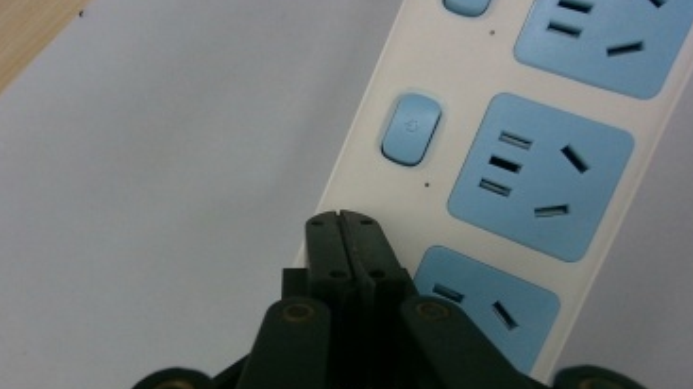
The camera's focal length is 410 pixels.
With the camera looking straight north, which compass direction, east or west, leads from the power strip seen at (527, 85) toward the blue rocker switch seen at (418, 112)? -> west
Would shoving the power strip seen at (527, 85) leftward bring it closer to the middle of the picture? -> yes
